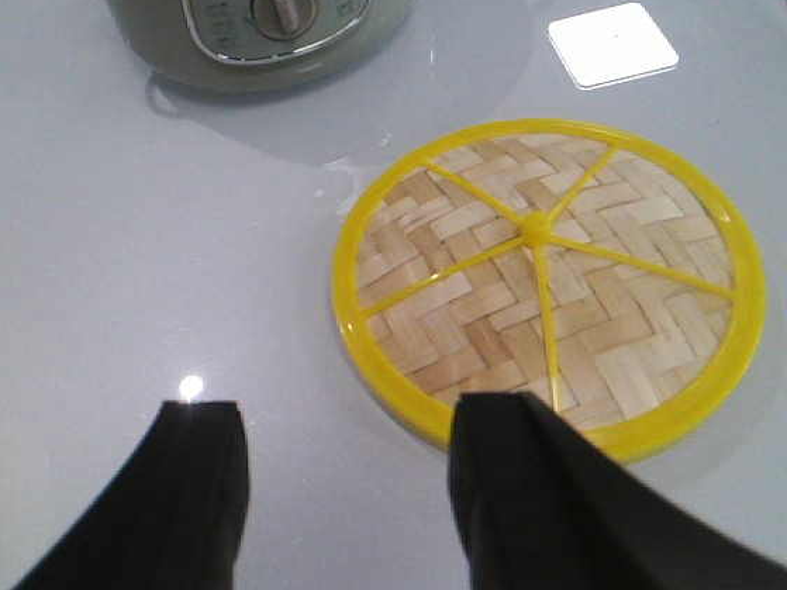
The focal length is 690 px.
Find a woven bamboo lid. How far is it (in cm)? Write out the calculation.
Position in the image: (559, 261)
Opposite edges: (336, 270), (764, 303)
Apparent size = √((764 − 336)² + (303 − 270)²) = 429 px
True size ≈ 21.5 cm
Depth = focal length × true size / apparent size = 690 × 21.5 / 429 = 34.6 cm
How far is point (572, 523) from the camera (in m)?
0.08
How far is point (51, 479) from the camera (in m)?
0.37
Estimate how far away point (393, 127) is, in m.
0.48
